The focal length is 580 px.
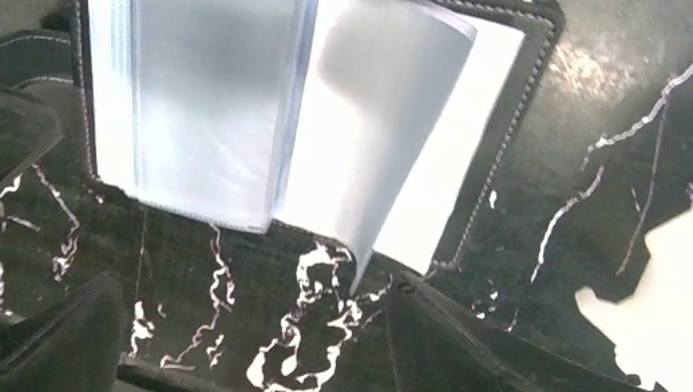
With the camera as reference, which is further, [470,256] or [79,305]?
[470,256]

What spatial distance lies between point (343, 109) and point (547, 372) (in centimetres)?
13.5

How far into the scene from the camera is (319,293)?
25.7 cm

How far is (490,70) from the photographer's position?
0.194 meters

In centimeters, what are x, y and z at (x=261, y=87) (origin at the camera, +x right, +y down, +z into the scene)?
(-3.0, -3.8, 20.3)

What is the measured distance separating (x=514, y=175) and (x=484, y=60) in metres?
0.044

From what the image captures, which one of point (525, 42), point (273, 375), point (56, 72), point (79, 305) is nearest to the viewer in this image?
point (79, 305)

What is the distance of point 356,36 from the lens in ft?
0.632

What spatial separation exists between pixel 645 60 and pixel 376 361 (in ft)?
0.545

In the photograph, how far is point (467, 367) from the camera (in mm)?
96

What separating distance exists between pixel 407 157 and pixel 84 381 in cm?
13.8

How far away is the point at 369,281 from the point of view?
0.250 m

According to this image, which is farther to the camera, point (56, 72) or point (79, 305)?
point (56, 72)

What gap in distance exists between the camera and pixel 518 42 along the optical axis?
189 millimetres

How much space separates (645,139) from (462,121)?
0.188ft

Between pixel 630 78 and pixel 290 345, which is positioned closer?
pixel 630 78

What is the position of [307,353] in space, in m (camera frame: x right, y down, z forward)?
(-0.020, 0.077, 0.281)

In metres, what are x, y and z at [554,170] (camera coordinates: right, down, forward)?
(0.070, -0.009, 0.212)

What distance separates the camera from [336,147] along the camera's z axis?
0.215m

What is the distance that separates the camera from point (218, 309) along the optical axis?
272 mm

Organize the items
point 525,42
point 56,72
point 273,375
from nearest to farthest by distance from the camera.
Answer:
1. point 525,42
2. point 56,72
3. point 273,375

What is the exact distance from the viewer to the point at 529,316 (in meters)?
0.250
